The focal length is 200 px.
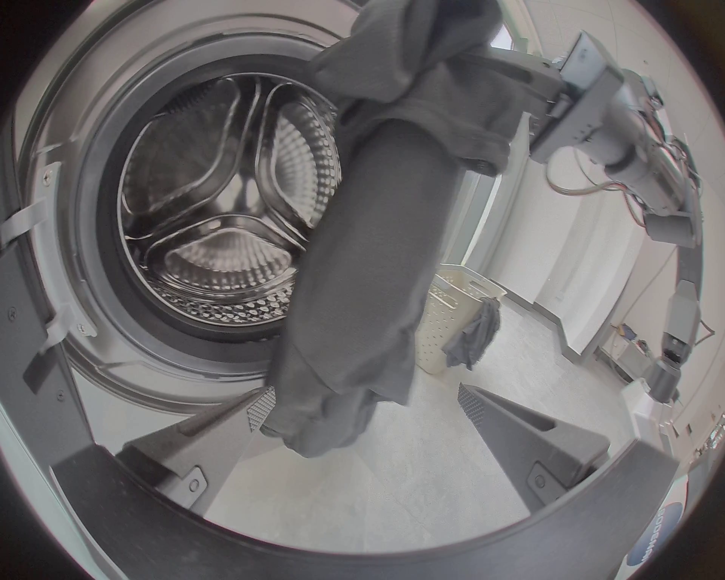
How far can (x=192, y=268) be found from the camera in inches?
12.37

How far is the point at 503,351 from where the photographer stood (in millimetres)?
1054

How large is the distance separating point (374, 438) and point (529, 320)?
6.940 ft

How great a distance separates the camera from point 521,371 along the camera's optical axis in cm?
89.8

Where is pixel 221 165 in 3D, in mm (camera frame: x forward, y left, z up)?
(260, 246, 213)

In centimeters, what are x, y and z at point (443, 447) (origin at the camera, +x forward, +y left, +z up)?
(46.5, -24.1, -47.6)

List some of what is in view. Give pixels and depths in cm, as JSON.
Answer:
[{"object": "drum", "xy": [218, 211], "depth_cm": 30.2}]

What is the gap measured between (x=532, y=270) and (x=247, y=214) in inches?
91.70

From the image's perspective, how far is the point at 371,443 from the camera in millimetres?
446

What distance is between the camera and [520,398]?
702mm

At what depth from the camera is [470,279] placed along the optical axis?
83.2cm

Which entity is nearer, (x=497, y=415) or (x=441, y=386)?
(x=497, y=415)

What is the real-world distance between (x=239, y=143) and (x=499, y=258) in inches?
88.89

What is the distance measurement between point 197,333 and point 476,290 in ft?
3.217

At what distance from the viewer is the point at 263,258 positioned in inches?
16.01

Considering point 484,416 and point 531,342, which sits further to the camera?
point 531,342

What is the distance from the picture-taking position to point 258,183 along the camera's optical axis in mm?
320

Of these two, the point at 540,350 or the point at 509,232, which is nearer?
the point at 540,350
